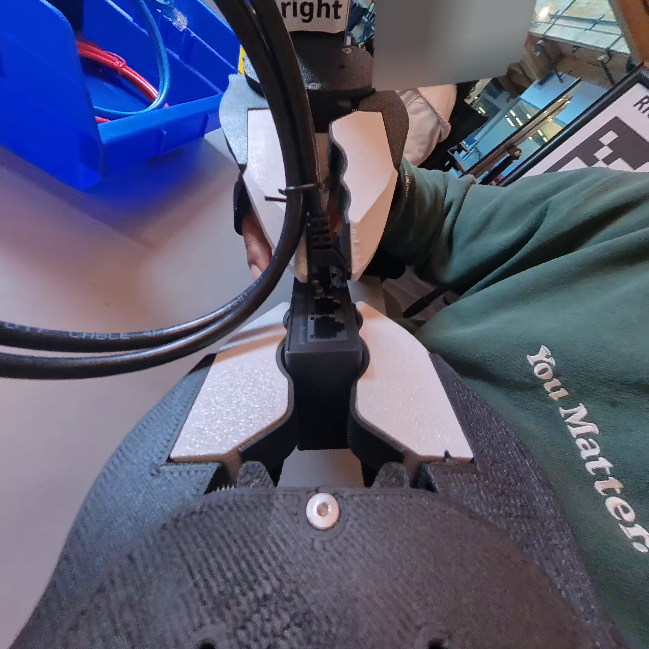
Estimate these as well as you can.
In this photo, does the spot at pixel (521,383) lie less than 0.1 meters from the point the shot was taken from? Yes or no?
no
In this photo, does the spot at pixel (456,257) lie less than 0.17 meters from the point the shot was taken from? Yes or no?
no
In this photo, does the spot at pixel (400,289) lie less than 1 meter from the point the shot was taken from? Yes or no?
no
